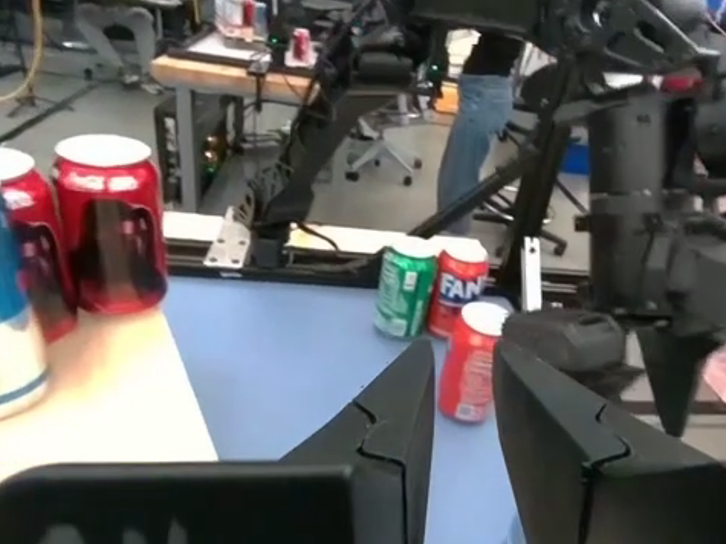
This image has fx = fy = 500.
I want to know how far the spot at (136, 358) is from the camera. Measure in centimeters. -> About 35.0 cm.
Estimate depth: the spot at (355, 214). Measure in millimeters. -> Approximately 2544 mm.
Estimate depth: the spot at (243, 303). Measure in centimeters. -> Close to 67.7 cm.
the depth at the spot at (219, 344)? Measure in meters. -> It's 0.604 m away.
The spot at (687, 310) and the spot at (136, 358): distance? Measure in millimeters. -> Roughly 345 mm.
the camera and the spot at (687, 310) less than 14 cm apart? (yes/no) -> No.
